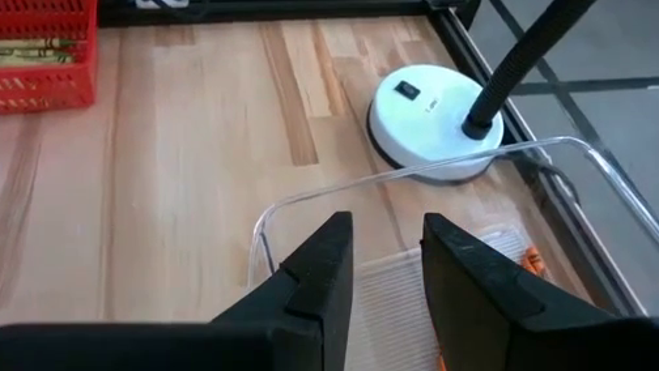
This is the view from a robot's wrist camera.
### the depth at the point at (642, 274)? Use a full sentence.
From where the picture was taken, the point at (642, 274) is about 0.336 metres away.

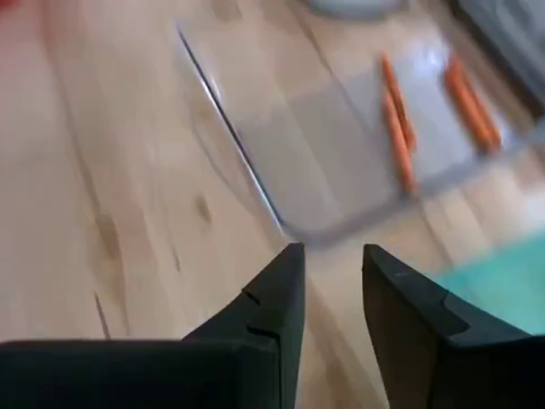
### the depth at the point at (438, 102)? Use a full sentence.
From where the picture was taken, the point at (438, 102) is about 0.296 metres away.

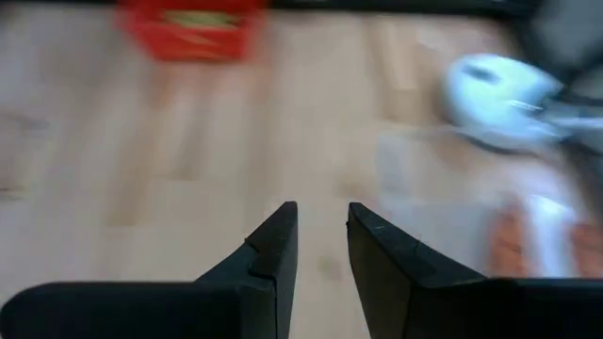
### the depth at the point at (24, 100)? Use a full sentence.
From where the picture was taken, the point at (24, 100) is about 0.350 metres away.

